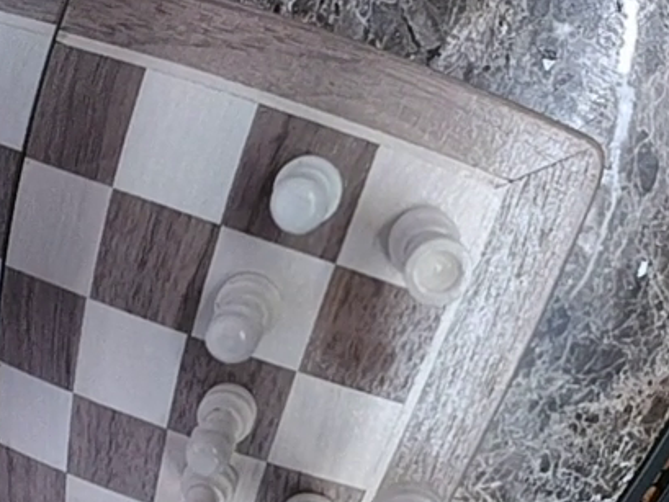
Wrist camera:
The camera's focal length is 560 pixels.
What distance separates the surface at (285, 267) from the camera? 13.7 centimetres
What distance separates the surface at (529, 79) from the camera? 14.8 centimetres
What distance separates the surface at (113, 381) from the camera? 14.7 centimetres
